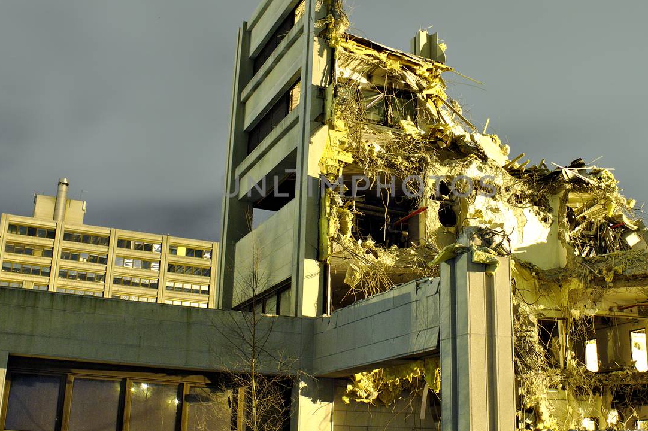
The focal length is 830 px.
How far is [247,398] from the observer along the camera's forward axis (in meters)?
24.6

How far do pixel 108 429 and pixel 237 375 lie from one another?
378cm

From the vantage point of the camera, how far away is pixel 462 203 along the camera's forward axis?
3064 centimetres

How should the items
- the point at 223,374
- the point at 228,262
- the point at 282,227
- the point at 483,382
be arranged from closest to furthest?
the point at 483,382
the point at 223,374
the point at 282,227
the point at 228,262

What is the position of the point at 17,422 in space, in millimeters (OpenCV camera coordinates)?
(-8128, 5474, 22475)

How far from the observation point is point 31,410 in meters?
22.7

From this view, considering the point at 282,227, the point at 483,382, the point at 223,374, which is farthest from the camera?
the point at 282,227

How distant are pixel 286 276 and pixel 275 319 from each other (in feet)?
10.5

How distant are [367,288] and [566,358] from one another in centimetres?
979

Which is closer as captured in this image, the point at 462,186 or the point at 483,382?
the point at 483,382

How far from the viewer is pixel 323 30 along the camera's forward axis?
29549mm

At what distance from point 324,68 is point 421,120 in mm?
5323

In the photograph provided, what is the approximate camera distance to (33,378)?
22972 millimetres

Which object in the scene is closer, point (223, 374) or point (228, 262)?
point (223, 374)

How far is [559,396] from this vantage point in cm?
3212

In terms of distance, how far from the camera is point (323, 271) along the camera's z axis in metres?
27.1

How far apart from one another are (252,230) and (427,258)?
7.83 meters

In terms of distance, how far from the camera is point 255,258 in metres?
32.0

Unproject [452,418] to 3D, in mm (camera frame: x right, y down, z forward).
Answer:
(2692, 4238, 17369)

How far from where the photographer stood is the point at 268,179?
110 feet

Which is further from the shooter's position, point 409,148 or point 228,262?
point 228,262

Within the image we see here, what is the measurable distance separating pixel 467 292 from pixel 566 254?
16.3 m

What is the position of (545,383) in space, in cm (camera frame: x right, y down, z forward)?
(806, 609, 2994)
